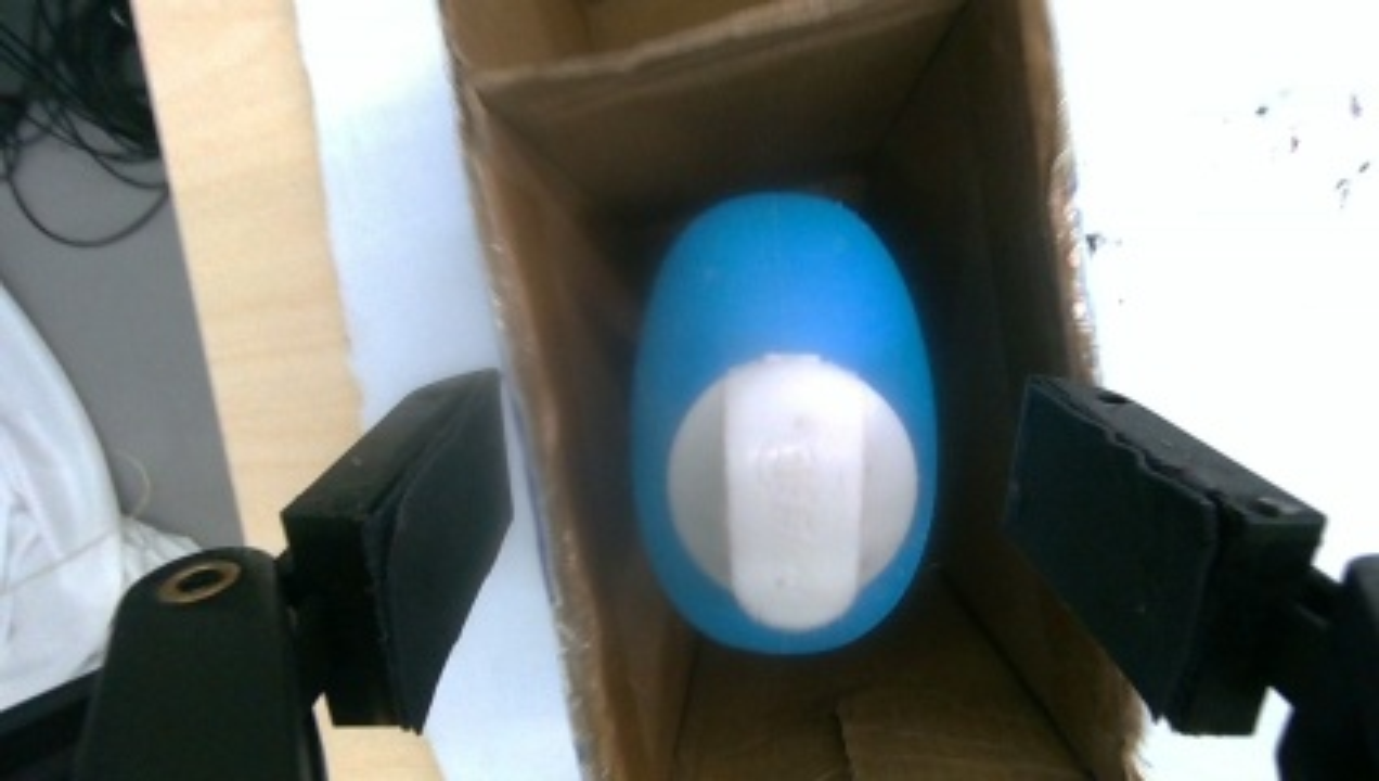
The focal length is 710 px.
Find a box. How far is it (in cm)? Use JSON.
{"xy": [652, 105], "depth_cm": 14.3}
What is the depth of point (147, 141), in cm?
100.7
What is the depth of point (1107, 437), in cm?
7.7
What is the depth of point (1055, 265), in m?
0.118
